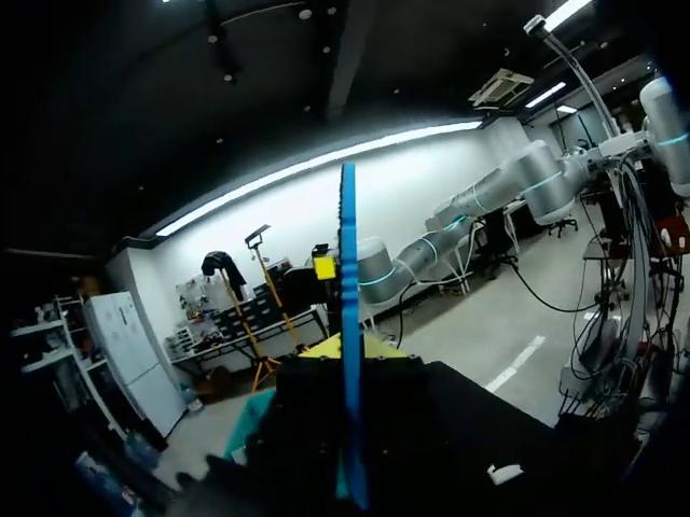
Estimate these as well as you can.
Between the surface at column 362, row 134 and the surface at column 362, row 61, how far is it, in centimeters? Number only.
115.1

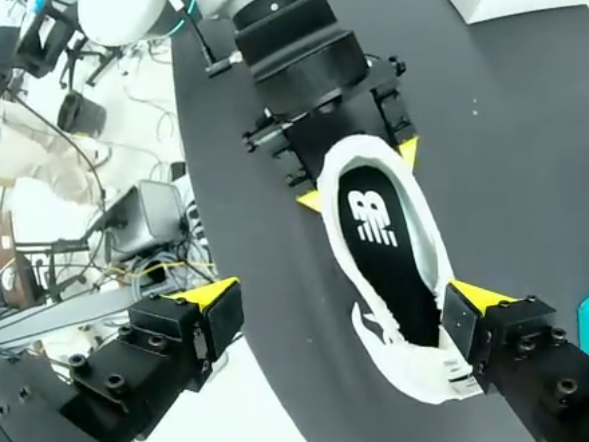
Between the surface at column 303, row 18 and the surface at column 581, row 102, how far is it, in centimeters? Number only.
37.7

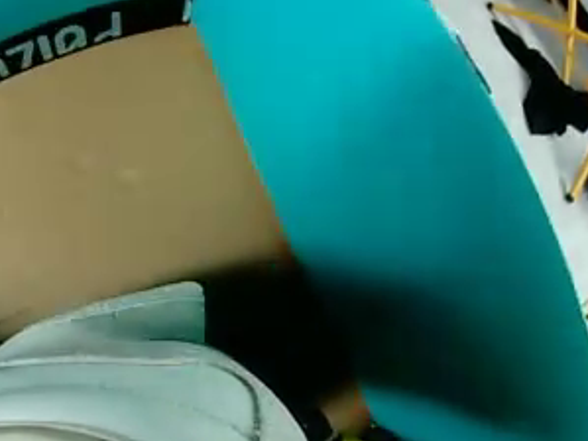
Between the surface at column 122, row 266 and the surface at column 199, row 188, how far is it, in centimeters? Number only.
5.6

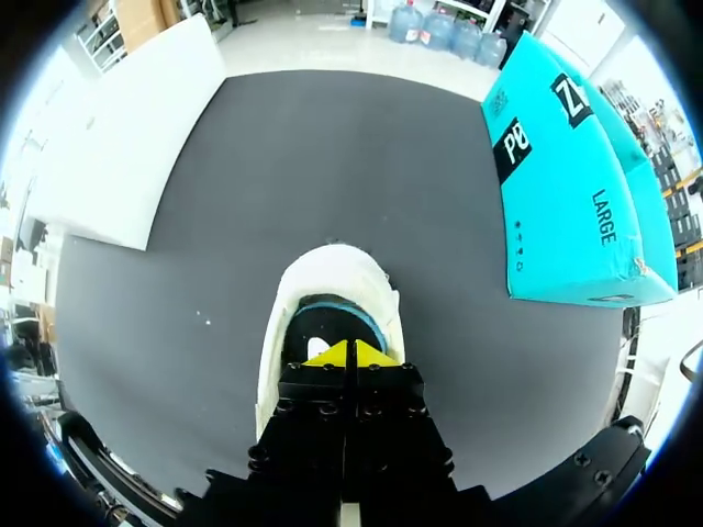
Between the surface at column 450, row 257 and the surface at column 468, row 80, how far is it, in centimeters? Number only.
28.1

